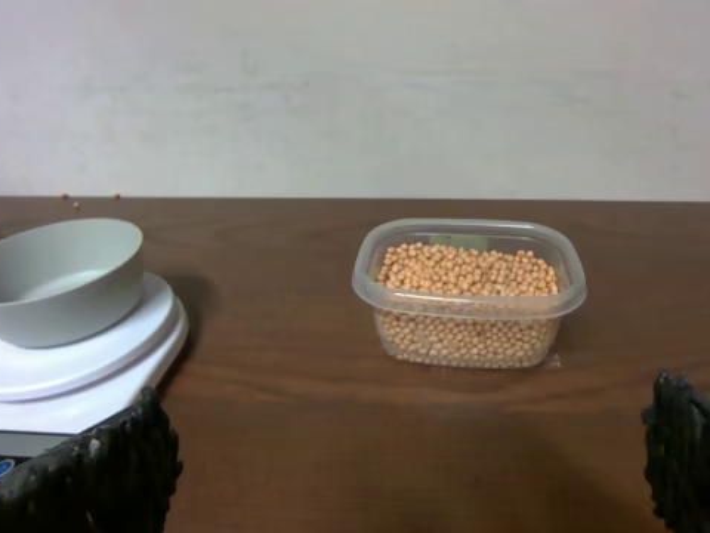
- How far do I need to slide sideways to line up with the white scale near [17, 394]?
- left by 23.8cm
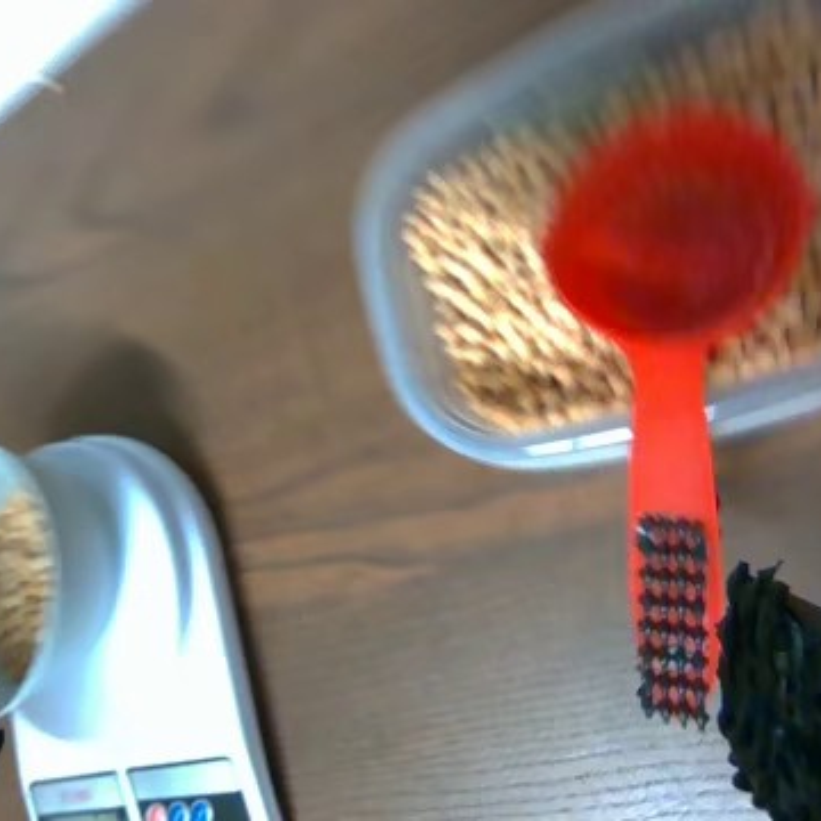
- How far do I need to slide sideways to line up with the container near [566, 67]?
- right by 7.0cm
